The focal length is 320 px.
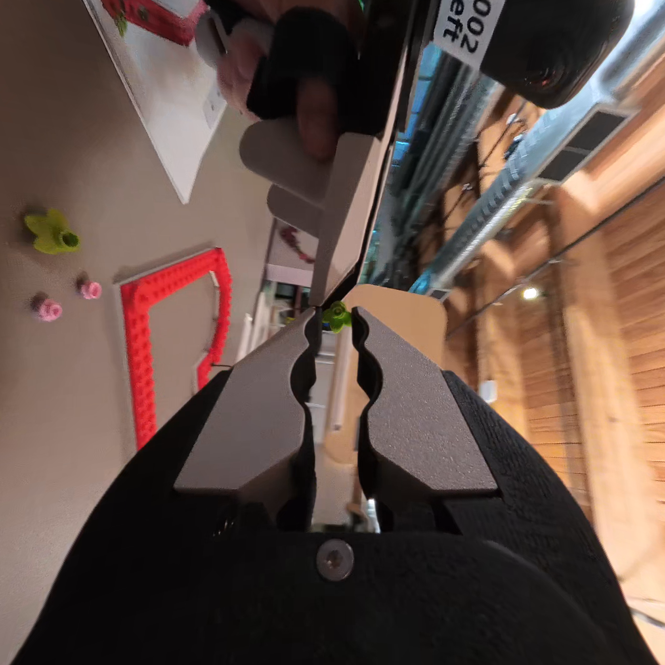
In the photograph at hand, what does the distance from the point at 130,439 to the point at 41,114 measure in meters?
0.156

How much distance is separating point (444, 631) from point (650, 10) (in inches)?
126.59

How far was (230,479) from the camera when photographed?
6.6 centimetres

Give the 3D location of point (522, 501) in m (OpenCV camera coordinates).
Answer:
(0.037, 0.033, 0.060)

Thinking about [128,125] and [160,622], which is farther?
[128,125]

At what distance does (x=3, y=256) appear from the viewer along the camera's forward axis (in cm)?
9.8

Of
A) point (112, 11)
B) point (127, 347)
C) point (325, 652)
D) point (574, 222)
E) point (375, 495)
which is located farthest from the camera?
point (574, 222)

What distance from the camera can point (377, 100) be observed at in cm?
11.3

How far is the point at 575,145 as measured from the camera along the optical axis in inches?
94.77

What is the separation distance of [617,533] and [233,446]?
120.16 inches

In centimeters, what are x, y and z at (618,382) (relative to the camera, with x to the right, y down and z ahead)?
(222.8, 39.4, 243.6)

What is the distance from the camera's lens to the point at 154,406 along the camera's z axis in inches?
8.29

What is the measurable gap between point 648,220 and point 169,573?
366.0 centimetres

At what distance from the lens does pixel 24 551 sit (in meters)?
0.119

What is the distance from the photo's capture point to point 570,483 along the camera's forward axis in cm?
278.8

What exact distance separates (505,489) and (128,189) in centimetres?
18.9

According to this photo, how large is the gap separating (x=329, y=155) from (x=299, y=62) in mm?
31

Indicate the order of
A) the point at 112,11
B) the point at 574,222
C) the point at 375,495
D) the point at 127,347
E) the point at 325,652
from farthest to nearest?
the point at 574,222
the point at 127,347
the point at 112,11
the point at 375,495
the point at 325,652

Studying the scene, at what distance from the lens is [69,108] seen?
0.380 feet

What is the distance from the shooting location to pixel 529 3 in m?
0.136

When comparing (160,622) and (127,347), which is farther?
(127,347)

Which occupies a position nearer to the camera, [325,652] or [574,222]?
[325,652]

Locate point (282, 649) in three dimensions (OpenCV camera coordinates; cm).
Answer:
(-0.6, 4.1, 4.1)
